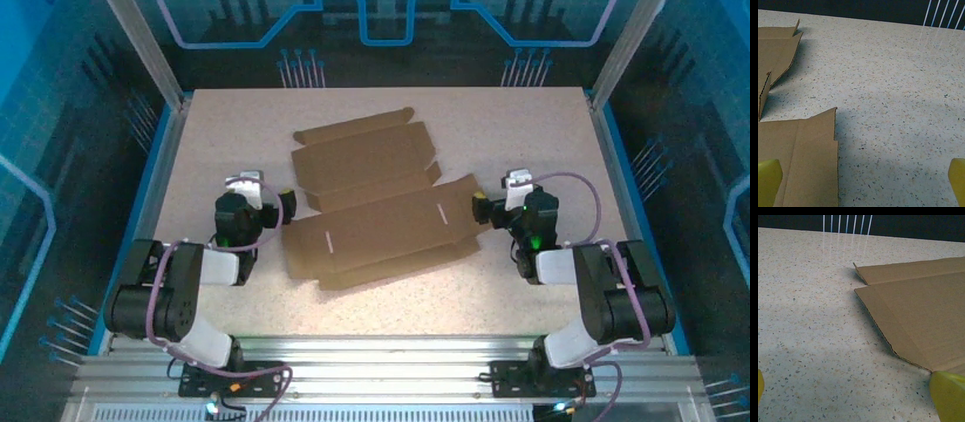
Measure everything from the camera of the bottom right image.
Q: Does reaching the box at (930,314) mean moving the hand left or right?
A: right
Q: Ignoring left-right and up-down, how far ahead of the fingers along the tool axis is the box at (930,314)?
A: 0.158 meters
